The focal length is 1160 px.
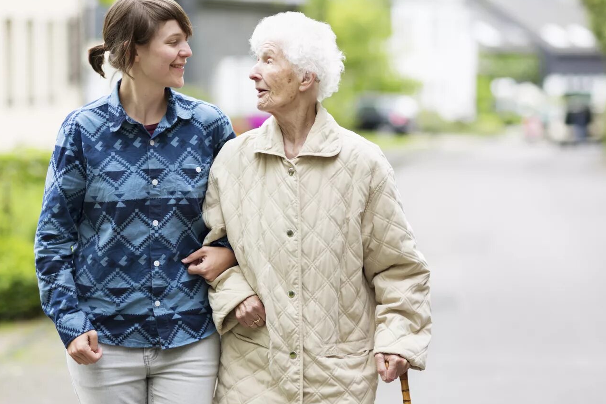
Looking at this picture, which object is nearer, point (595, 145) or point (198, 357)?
point (198, 357)

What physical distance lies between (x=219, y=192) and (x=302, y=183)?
0.27m

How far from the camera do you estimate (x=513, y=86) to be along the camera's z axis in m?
67.6

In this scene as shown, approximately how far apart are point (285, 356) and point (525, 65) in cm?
6621

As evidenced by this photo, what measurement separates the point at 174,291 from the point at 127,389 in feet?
1.11

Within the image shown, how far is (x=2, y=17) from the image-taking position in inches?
846

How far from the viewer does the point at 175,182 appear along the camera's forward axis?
351 cm

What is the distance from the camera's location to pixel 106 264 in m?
3.49

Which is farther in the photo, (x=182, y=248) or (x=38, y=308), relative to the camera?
(x=38, y=308)

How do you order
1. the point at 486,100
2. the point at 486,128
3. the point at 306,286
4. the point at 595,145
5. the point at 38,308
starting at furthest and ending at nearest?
the point at 486,100, the point at 486,128, the point at 595,145, the point at 38,308, the point at 306,286

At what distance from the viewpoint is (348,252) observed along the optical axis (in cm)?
354

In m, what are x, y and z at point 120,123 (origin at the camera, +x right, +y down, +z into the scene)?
(-0.55, -0.24, 3.49)

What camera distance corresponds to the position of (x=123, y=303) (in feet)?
11.5

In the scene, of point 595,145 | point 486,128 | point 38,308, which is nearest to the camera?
point 38,308

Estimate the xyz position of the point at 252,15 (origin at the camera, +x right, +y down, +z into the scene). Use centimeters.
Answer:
(-188, -695, 4346)

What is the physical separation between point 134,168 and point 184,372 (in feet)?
2.12

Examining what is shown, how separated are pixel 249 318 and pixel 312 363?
9.3 inches

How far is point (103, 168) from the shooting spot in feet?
11.4

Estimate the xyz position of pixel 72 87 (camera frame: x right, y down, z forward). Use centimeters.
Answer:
(-528, -262, 2649)

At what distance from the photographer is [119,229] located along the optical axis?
348 cm

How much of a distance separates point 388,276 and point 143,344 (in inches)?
30.6

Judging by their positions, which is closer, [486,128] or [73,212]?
[73,212]

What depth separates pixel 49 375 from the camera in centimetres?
764
